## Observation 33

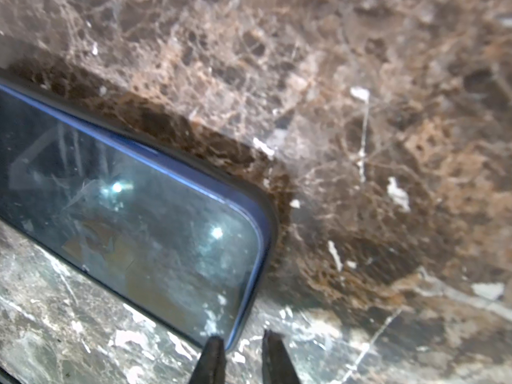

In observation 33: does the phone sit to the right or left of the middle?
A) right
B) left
B
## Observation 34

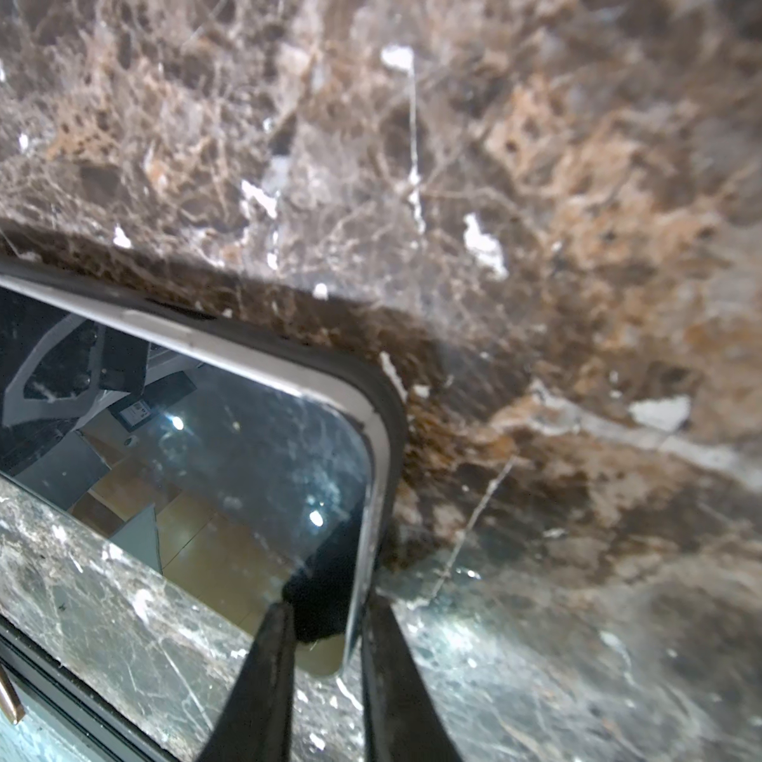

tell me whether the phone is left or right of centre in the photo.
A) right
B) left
B
